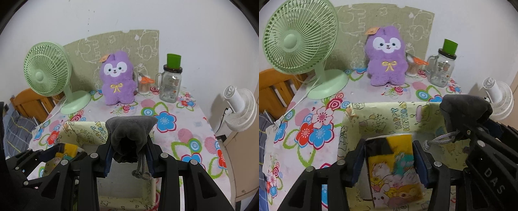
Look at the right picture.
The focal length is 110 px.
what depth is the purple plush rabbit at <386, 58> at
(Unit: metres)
0.319 metres
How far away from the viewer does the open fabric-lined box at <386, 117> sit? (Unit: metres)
0.184 metres
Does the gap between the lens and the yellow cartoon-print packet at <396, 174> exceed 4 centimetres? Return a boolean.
True
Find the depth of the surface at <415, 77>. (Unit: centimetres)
42.1 centimetres
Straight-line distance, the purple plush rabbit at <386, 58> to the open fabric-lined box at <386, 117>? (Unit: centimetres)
21.4 centimetres
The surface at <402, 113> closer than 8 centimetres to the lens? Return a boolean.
False
